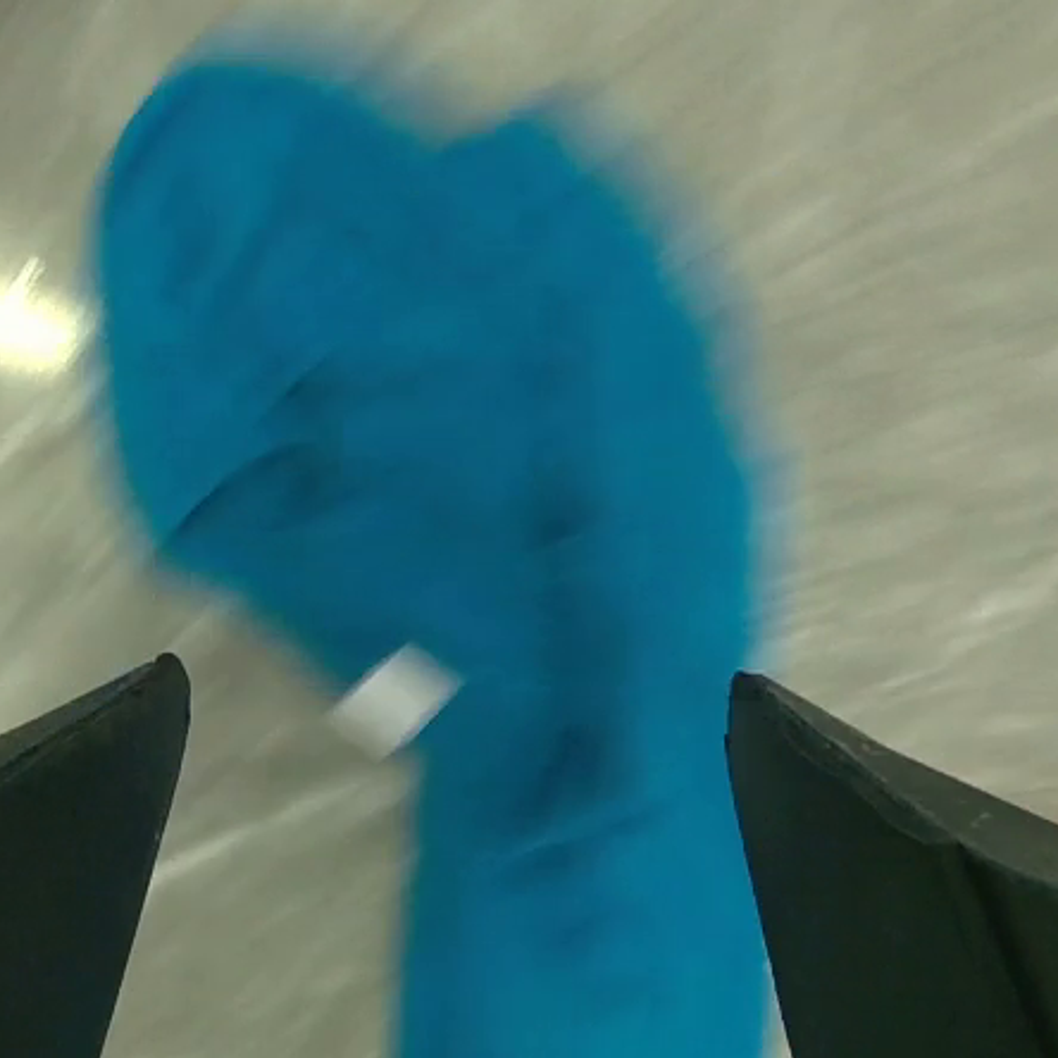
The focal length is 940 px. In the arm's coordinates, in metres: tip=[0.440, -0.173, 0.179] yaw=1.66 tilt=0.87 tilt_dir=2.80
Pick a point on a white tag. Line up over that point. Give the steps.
White tag: at (387, 708)
Where the gripper would land: (257, 586)
Offset right in the picture ≈ 0.043 m
Offset up in the picture ≈ -0.044 m
Picture right, in the arm's axes = (cos(yaw), sin(yaw)) = (cos(1.66), sin(1.66)) = (-0.089, 0.996)
Picture up, in the arm's axes = (-sin(yaw), cos(yaw)) = (-0.996, -0.089)
Move = offset right * picture right + offset up * picture up = 0.043 * (-0.089, 0.996) + (-0.044) * (-0.996, -0.089) = (0.040, 0.047) m
Target = tip + move = (0.440, -0.173) + (0.040, 0.047) = (0.480, -0.126) m
Length of the move = sqrt(0.040^2 + 0.047^2) = 0.062 m
Already lined up (within 0.02 m)? 0.062 >= 0.02, so no
